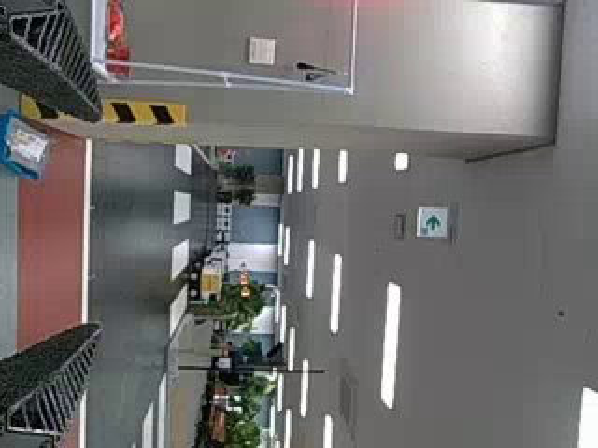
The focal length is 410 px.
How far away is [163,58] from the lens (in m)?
1.921

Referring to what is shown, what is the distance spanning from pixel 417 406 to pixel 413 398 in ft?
0.302

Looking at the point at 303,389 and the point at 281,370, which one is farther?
the point at 303,389

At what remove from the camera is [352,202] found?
596.8cm

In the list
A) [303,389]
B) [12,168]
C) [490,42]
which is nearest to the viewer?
[12,168]

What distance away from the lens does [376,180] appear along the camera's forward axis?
4.959 m

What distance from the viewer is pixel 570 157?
2.098 metres

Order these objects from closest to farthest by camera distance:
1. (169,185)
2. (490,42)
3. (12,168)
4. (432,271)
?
1. (12,168)
2. (490,42)
3. (432,271)
4. (169,185)

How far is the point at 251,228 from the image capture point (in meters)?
15.101

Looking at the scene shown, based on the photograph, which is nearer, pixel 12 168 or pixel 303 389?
pixel 12 168

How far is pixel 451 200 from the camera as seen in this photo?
10.537 feet

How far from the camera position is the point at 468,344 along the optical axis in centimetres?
291.7

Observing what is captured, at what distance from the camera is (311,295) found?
871.7cm

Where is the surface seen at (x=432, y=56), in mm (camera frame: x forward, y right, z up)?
(2080, 662, 838)

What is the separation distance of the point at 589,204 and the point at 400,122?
0.937 m

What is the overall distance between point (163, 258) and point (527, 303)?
4749mm

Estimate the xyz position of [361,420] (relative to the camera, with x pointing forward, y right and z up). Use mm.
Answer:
(5066, 758, -2431)

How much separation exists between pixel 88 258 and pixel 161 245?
274.1 centimetres

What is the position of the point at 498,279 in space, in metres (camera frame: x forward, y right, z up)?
(2.628, 1.227, -0.342)

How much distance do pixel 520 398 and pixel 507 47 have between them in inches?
75.01

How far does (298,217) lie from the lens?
10.902 meters

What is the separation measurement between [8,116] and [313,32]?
1466 mm

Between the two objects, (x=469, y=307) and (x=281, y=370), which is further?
(x=281, y=370)
